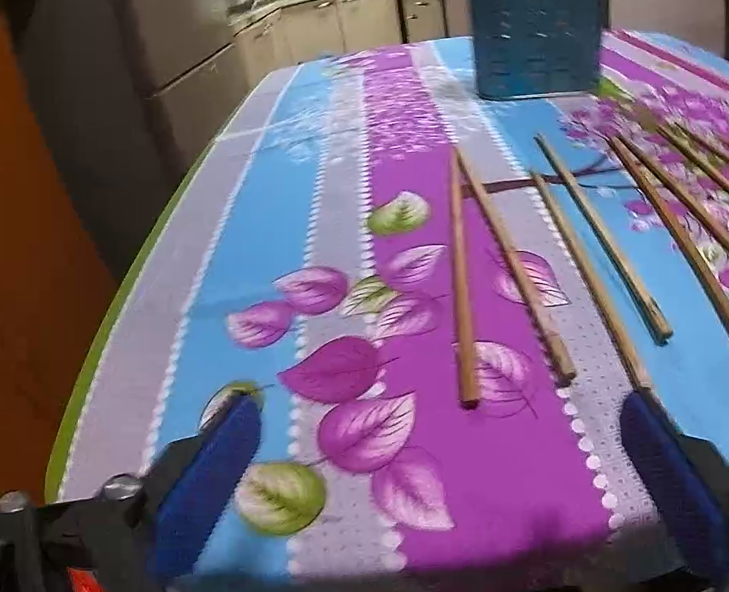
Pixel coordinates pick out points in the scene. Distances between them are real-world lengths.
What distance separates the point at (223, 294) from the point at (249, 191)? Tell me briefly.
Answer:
Best guess: 0.133 meters.
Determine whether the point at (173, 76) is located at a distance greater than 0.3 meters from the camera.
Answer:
yes
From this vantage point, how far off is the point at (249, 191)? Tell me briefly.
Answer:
Roughly 0.377 meters.
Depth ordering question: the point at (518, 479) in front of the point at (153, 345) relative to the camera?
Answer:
yes
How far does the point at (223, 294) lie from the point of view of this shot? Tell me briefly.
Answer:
0.278 meters.
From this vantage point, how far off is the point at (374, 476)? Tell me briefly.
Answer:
It's 0.171 meters away.
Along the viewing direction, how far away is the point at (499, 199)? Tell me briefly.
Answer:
0.292 meters.
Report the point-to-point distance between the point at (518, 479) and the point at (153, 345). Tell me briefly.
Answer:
It comes to 0.216 meters.
